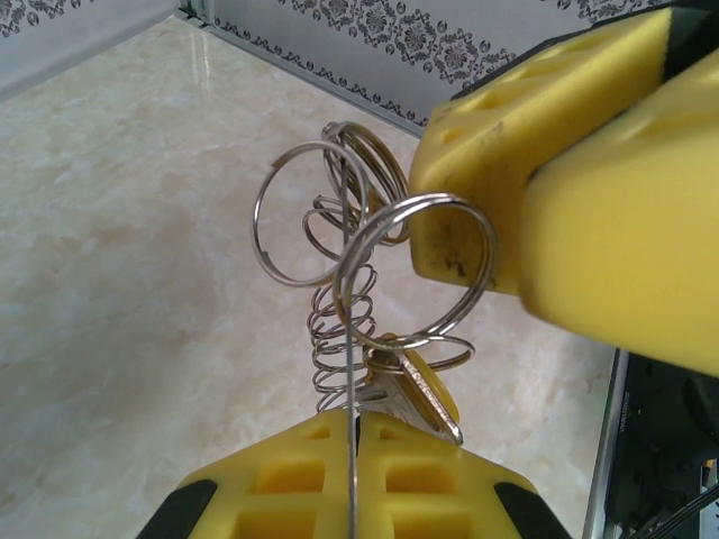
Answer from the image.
front-most of the spot at pixel (156, 336), the small key at (424, 389)	The small key at (424, 389)
distance from camera to the spot at pixel (492, 91)	78 millimeters
camera-to-spot at pixel (473, 500) distance	60 millimeters
sensor-to-spot at pixel (149, 92) distance	536 millimeters
nearest pick (the spot at pixel (349, 91), the spot at pixel (79, 90))	The spot at pixel (79, 90)
